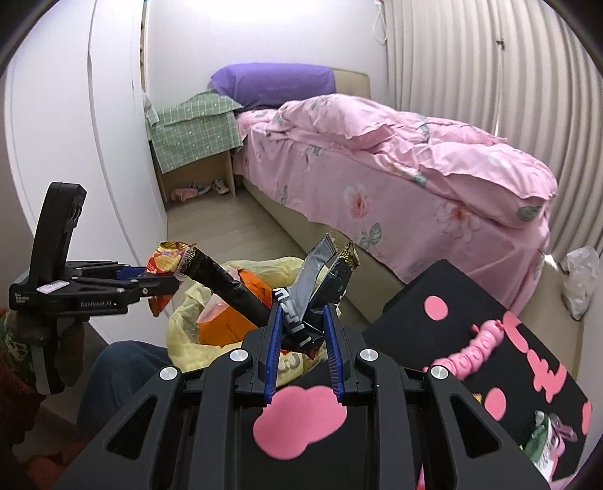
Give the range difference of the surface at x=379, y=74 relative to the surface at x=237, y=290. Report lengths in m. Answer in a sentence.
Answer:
It's 1.90 m deeper.
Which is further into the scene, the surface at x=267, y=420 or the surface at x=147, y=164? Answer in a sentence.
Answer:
The surface at x=147, y=164 is more distant.
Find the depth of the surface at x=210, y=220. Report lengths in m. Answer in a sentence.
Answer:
The surface at x=210, y=220 sits about 1.51 m away.
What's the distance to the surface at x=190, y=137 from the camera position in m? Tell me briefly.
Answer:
Looks like 1.32 m.
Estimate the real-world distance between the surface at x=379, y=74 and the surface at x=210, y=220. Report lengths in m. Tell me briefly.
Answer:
2.48 m
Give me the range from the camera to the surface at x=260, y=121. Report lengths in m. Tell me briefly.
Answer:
1.34 m.
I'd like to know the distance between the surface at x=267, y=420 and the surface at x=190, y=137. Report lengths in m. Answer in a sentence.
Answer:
My estimate is 1.67 m.
